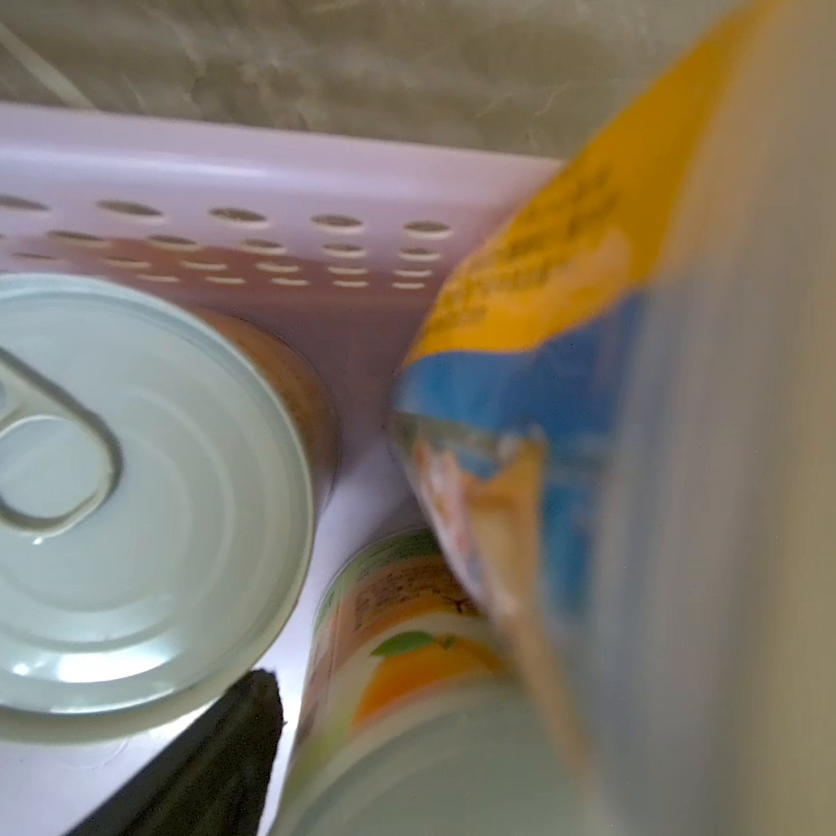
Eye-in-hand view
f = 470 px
**Question:** How far must the fingertips go to be at the white lid at (99, 616)?
(a) 6.9 cm
(b) 12.7 cm
**Answer:** (a)

